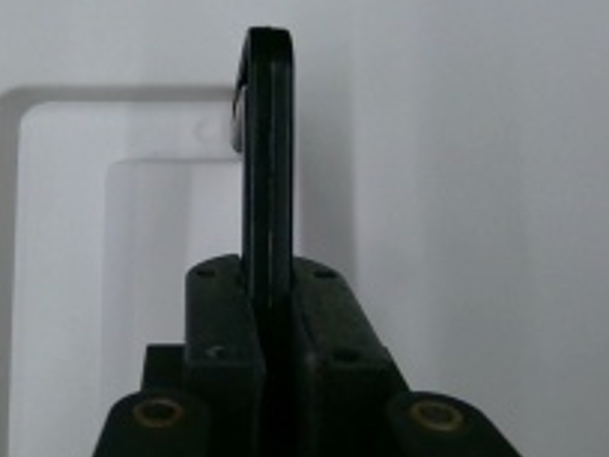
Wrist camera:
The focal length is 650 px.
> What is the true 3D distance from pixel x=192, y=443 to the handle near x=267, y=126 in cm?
4.9cm.
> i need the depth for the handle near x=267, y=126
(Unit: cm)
9.6cm.
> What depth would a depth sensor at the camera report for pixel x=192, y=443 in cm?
6.4cm.
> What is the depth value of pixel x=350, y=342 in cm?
8.3cm.
